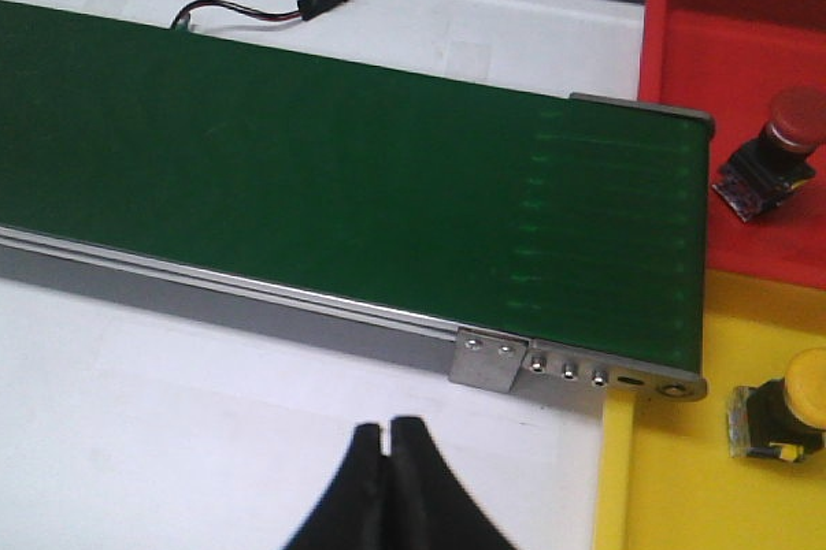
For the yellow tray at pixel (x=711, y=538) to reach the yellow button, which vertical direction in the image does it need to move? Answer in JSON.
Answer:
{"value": "up"}
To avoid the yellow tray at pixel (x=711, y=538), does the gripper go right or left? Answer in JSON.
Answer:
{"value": "left"}
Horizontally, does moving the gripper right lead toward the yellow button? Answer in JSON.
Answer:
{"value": true}
